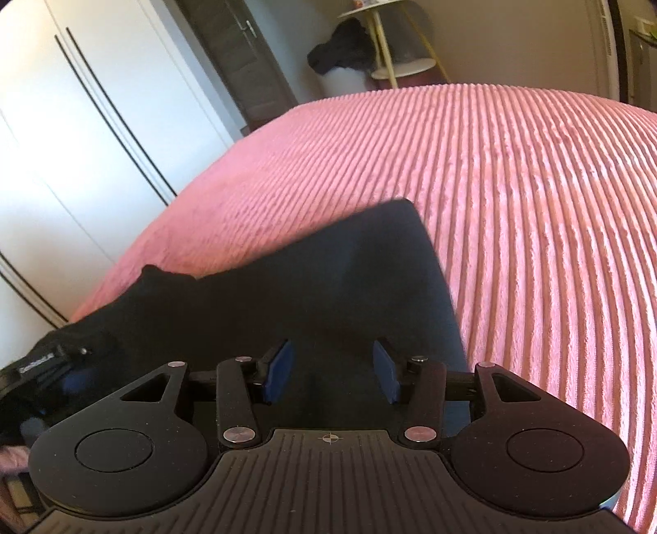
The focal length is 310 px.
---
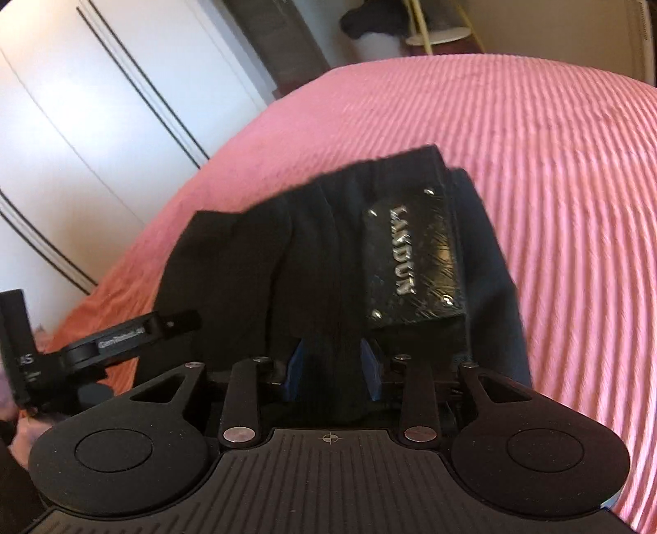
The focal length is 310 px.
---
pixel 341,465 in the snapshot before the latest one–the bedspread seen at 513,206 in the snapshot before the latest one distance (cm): 27.3
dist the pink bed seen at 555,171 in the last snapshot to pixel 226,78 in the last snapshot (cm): 158.1
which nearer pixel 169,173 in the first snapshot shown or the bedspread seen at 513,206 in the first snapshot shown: bedspread seen at 513,206 in the first snapshot shown
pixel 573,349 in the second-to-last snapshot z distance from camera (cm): 15.4
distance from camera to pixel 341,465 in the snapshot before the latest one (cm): 5.1
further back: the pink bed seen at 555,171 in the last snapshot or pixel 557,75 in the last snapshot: pixel 557,75 in the last snapshot
